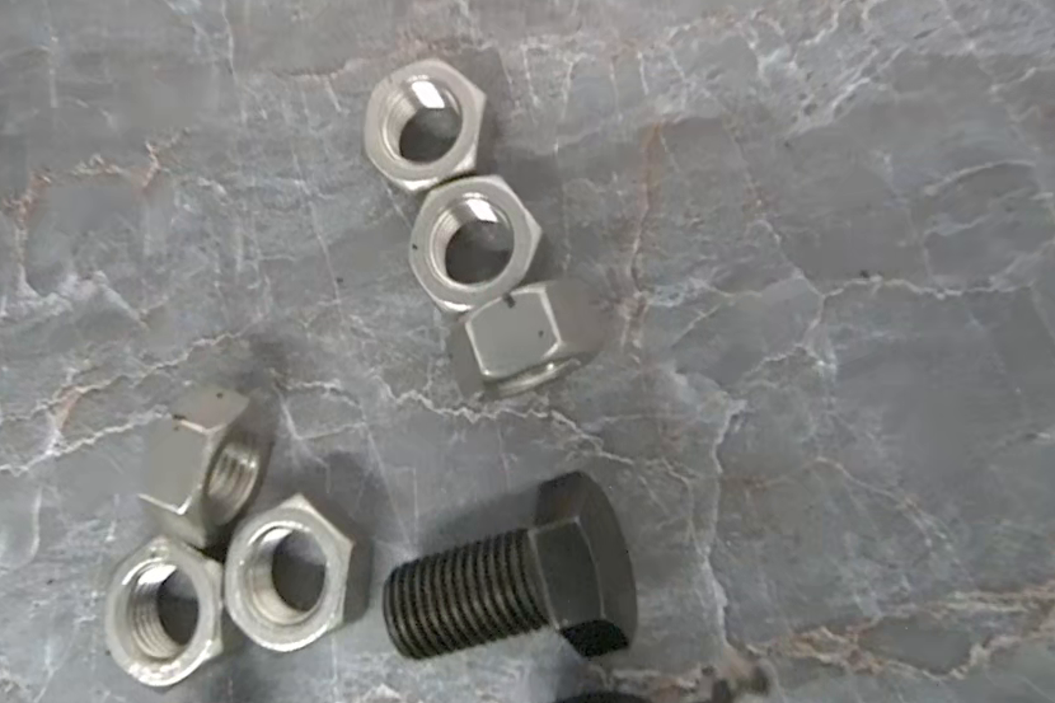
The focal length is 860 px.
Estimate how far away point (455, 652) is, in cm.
15.7
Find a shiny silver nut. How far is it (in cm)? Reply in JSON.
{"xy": [423, 106], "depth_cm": 17.7}
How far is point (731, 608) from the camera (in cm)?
14.7
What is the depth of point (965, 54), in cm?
15.6
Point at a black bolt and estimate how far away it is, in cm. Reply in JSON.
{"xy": [533, 577], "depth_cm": 13.6}
